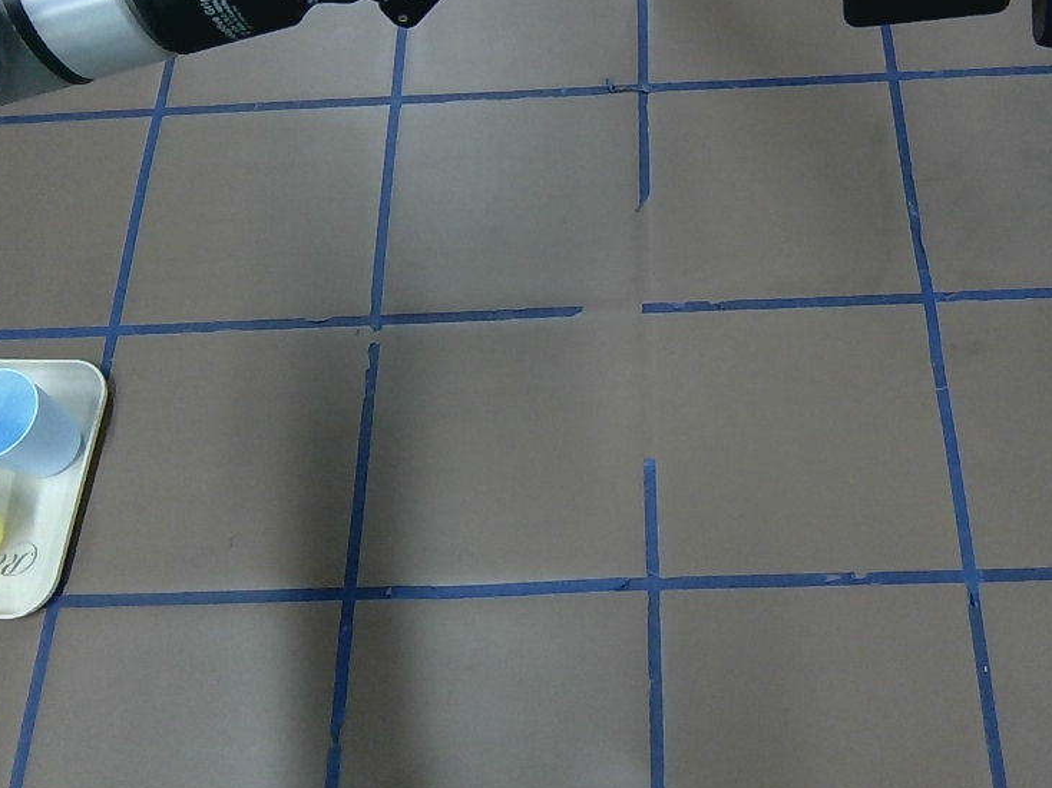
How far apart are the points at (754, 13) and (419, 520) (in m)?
0.59
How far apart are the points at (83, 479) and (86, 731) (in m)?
0.20
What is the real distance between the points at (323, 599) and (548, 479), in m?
0.20
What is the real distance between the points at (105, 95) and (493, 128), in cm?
40.3
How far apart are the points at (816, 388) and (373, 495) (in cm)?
37.9
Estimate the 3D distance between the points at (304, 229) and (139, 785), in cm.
47.8
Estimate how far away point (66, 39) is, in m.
0.43
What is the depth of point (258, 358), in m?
0.88
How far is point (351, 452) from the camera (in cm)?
84.1
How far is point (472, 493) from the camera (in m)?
0.82
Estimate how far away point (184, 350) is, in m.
0.89
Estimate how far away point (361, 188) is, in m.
0.95
